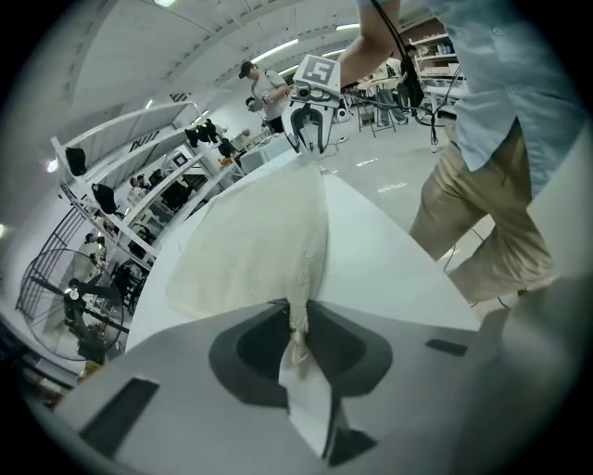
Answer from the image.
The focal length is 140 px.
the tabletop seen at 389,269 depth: 0.098 m.
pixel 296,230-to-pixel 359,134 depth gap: 2.078 m.
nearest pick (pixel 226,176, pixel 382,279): Pixel 382,279.
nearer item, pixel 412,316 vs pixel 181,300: Pixel 412,316.
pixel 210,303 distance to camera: 0.155 m.
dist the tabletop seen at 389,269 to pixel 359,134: 3.156 m.
